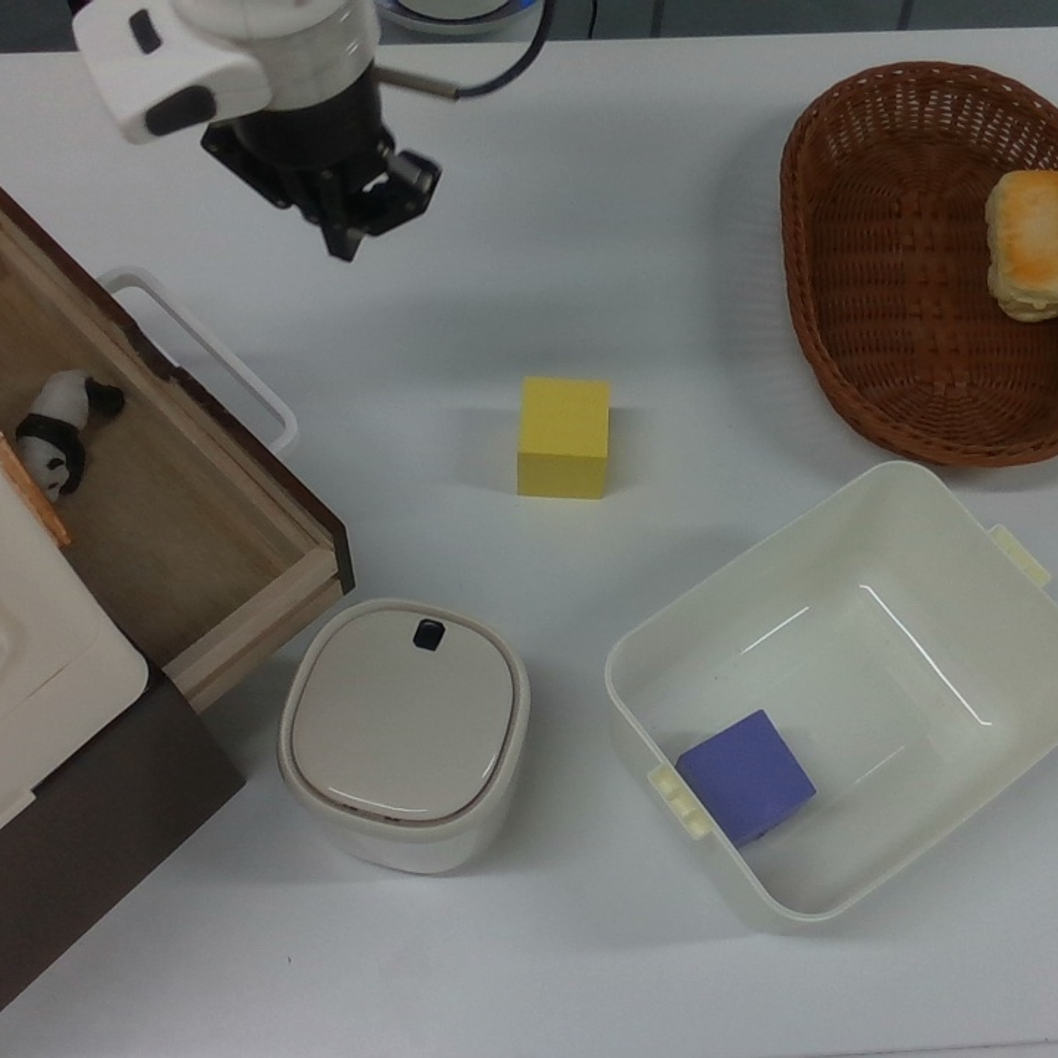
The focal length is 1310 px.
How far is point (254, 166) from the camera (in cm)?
69.9
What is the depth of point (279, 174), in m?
0.68
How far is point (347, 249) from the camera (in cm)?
75.5
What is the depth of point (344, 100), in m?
0.60
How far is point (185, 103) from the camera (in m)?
0.56
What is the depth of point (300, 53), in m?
0.55
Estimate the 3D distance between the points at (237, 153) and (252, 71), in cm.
14.4
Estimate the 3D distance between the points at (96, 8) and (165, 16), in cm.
3.6
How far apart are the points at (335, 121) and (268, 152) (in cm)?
3.9
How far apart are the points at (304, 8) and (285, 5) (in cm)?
0.8
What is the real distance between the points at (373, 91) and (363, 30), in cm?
6.1
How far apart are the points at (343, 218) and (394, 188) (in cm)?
4.7
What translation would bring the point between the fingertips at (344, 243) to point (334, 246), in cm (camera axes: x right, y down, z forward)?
-0.4, 0.5, -1.4
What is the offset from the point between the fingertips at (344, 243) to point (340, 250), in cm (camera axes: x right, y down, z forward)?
0.0, 0.8, -1.5
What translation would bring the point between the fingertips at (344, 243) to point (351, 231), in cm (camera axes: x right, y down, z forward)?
0.9, 0.0, -3.1
